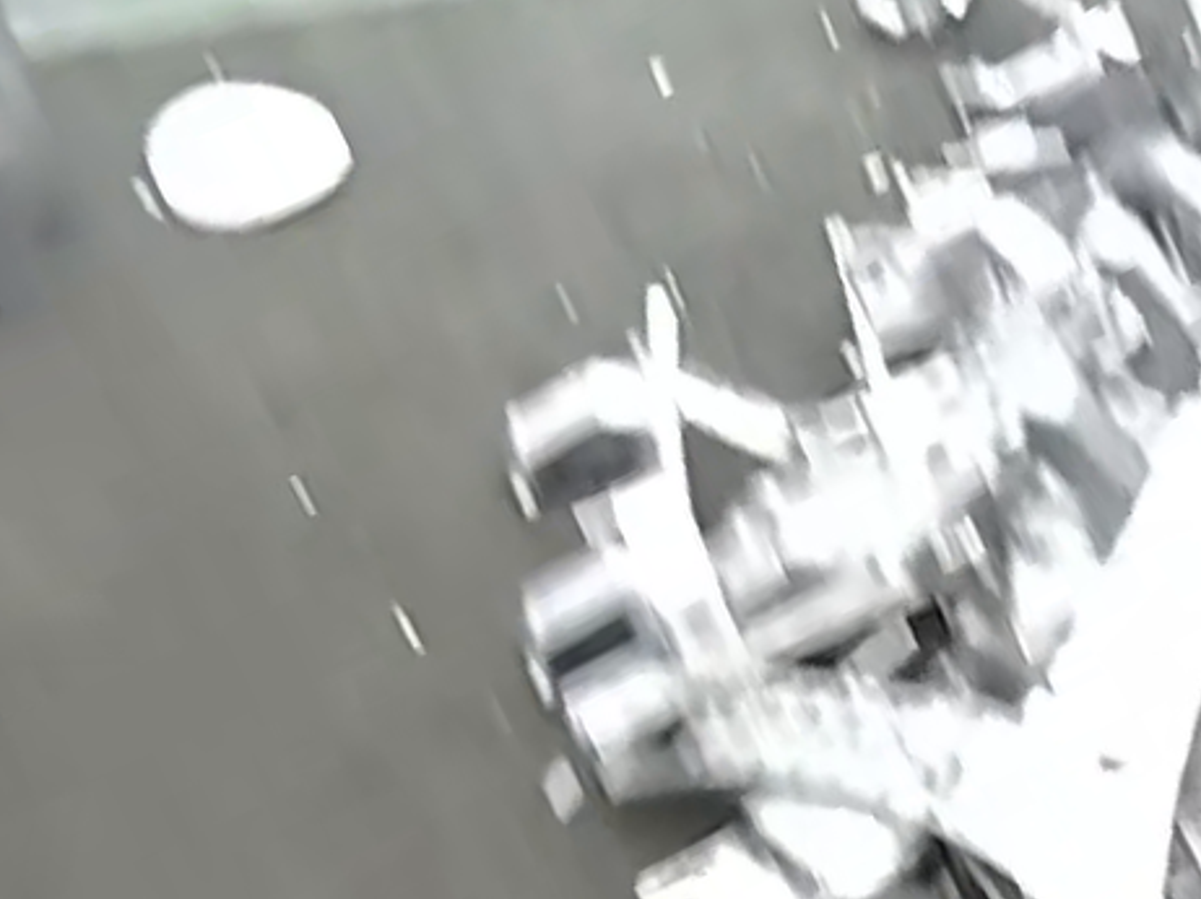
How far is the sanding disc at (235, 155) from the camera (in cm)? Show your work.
Edge pixels: (142, 155), (353, 155)
True size ≈ 8.1 cm
Size in pixels = 353 - 142 = 211 px
Focal length ≈ 1630 px
Depth = focal length * true size / size in pixels = 1630 * 8.1 / 211 = 62.6 cm
